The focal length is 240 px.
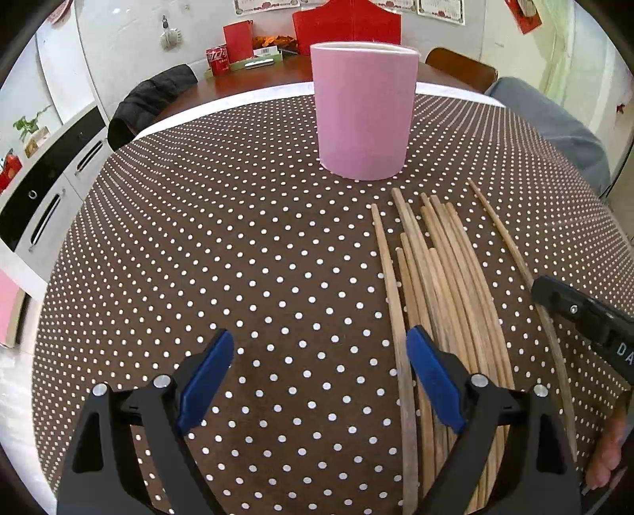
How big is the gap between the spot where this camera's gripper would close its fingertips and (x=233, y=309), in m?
0.050

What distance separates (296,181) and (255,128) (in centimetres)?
14.0

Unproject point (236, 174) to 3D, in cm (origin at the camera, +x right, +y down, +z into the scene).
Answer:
(-7.7, -8.5, 20.8)

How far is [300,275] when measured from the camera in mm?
144

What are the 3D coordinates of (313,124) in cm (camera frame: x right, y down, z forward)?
(-0.7, -16.8, 25.7)

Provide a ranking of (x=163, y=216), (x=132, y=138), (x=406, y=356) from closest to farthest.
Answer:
(x=406, y=356), (x=163, y=216), (x=132, y=138)

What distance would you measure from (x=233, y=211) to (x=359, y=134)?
0.112 meters

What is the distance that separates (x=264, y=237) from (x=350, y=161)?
0.092m

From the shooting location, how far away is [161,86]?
503 mm

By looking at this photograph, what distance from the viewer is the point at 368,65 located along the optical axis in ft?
0.372

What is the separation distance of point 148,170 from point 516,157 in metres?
0.478

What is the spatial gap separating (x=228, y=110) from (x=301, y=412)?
415 mm

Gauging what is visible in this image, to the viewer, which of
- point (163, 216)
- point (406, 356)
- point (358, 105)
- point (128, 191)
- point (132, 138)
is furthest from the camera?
point (132, 138)

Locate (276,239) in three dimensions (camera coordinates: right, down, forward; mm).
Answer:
(-29, -17, 162)

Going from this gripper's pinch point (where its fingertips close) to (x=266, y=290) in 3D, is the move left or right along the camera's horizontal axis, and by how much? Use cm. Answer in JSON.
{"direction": "left", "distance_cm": 3.1}

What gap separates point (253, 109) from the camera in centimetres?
31.0

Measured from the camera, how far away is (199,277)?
14.7cm

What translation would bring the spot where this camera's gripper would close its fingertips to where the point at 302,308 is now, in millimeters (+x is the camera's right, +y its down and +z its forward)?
(-9, -11, 1)

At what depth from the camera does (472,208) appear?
0.167m

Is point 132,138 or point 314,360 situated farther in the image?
point 132,138

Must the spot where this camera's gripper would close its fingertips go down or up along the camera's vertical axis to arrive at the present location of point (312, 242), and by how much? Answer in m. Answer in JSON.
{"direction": "up", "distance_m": 0.050}

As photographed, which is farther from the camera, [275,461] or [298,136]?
[298,136]

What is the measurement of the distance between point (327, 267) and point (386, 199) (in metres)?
0.076

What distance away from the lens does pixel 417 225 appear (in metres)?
0.157

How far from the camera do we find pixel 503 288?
128mm

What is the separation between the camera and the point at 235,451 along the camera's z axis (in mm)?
89

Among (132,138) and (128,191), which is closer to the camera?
(128,191)
